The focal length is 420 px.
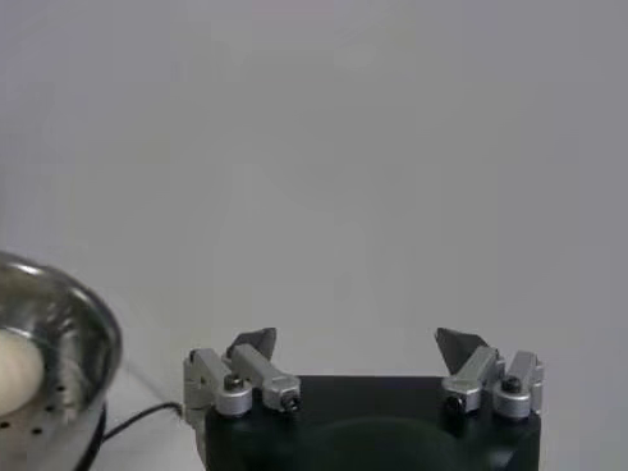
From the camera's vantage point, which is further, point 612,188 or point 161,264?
point 161,264

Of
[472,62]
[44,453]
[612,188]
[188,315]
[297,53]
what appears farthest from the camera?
[188,315]

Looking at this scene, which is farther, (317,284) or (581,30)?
(317,284)

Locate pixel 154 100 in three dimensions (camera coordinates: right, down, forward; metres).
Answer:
(-0.222, -0.188, 0.595)

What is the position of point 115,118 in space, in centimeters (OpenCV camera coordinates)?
(-29.5, -17.5, 64.2)

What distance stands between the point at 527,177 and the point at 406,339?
196 mm

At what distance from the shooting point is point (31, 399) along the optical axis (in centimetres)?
34.4

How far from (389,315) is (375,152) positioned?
6.66 inches

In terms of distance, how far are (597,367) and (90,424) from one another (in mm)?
393

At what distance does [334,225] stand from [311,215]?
0.03m

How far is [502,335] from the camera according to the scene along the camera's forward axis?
0.38 m

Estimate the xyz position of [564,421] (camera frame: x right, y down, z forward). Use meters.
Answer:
(0.223, 0.165, 0.356)

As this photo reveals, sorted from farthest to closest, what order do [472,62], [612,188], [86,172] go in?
1. [86,172]
2. [472,62]
3. [612,188]

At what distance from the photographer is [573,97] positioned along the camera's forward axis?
33.8 centimetres

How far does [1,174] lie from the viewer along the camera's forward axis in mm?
804

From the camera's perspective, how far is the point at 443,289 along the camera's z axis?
1.322 ft

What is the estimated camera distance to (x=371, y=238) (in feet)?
1.44

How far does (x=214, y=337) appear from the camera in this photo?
559 mm

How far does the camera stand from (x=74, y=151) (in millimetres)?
696

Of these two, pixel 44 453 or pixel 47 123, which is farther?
pixel 47 123

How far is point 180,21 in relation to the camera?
1.839ft

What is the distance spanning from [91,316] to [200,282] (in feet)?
0.66

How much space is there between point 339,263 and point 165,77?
0.36m
